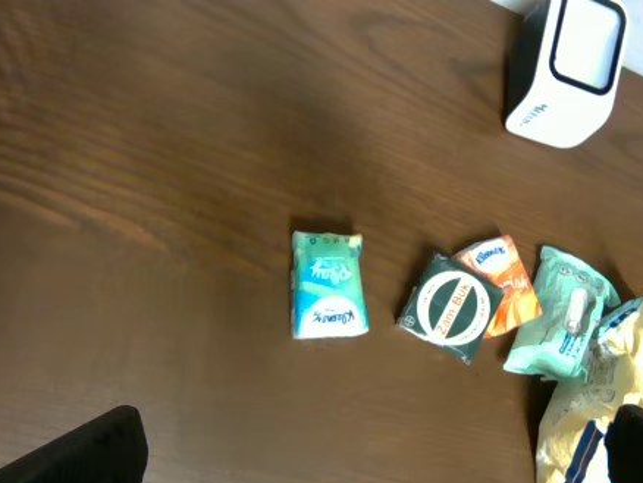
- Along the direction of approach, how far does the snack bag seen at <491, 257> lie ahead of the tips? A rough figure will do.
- I'd say 28 cm.
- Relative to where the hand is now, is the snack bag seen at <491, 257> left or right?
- Right!
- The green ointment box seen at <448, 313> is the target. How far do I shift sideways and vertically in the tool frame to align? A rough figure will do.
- The gripper should go 6 cm right and 12 cm down.
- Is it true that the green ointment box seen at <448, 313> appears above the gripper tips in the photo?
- Yes.
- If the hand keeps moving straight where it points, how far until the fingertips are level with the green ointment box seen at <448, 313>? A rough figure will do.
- That'd be 23 cm.
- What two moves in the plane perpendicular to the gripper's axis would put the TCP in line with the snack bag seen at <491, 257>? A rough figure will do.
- Aligning the claw with the snack bag seen at <491, 257> in the tool frame takes 10 cm right and 9 cm down.
